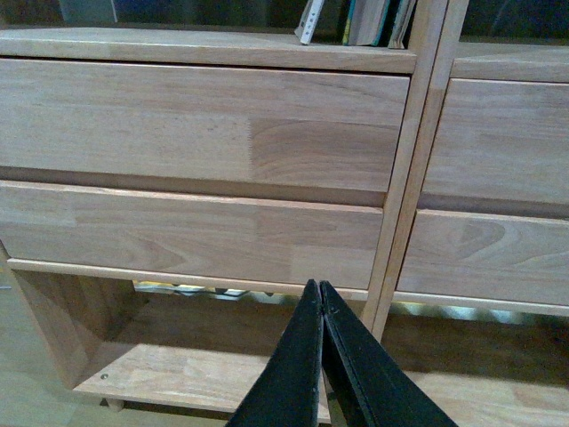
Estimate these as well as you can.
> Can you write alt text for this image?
A dark, pointed gripper in front of a pale wooden unit with wide panels and empty-looking open shelves near the floor.
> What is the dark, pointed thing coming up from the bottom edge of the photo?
Probably the gripper's tip
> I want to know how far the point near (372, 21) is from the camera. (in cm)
37.3 cm
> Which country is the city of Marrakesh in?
Morocco
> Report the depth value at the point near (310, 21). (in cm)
36.5 cm
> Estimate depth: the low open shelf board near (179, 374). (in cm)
75.7 cm
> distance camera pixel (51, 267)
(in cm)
53.4 cm
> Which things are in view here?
A wooden shelving unit with drawer-like panels and low open shelves, a few books at the top, and a dark pointed gripper.
